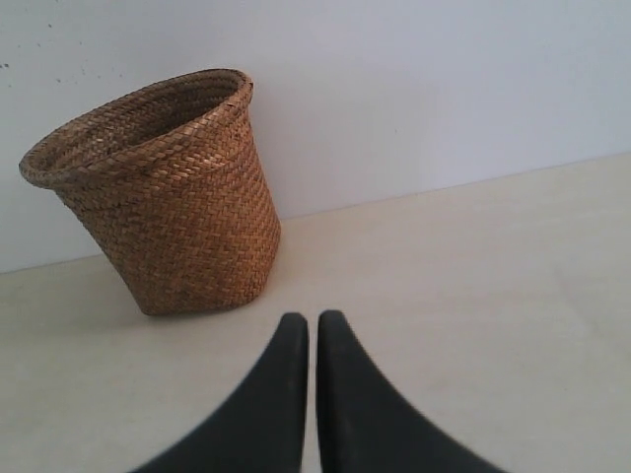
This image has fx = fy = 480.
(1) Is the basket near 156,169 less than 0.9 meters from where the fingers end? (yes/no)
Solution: Yes
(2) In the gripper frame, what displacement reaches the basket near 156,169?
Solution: Left 0.148 meters; down 0.049 meters; forward 0.358 meters
